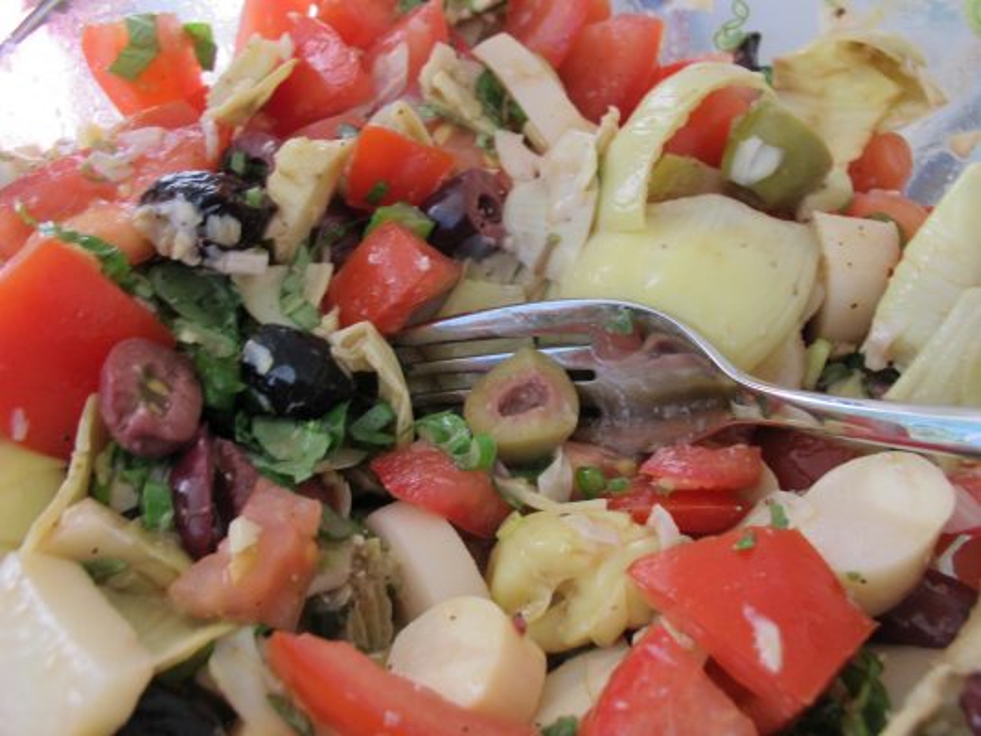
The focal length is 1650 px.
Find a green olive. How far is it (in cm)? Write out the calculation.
Location: (523, 405)
Opposite edges: (468, 424), (575, 389)
Size in the image = sqrt((575 - 468)^2 + (424 - 389)^2) = 113 px
Physical size ≈ 1.9 cm
Depth = focal length * physical size / size in the image = 1650 * 1.9 / 113 = 27.7 cm
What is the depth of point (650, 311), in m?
0.276
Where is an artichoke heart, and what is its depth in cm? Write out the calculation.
Location: (707, 273)
Opposite edges: (582, 254), (812, 287)
Size in the image = sqrt((812 - 582)^2 + (287 - 254)^2) = 232 px
Physical size ≈ 4.0 cm
Depth = focal length * physical size / size in the image = 1650 * 4.0 / 232 = 28.4 cm
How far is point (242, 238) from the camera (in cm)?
27.7
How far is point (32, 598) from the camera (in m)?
0.236
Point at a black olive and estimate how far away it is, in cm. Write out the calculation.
Location: (218, 207)
Opposite edges: (155, 183), (267, 225)
Size in the image = sqrt((267 - 155)^2 + (225 - 183)^2) = 120 px
Physical size ≈ 2.0 cm
Depth = focal length * physical size / size in the image = 1650 * 2.0 / 120 = 27.5 cm
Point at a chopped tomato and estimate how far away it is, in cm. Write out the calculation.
Location: (759, 611)
Opposite edges: (659, 552), (843, 663)
Size in the image = sqrt((843 - 659)^2 + (663 - 552)^2) = 215 px
Physical size ≈ 3.0 cm
Depth = focal length * physical size / size in the image = 1650 * 3.0 / 215 = 23.0 cm
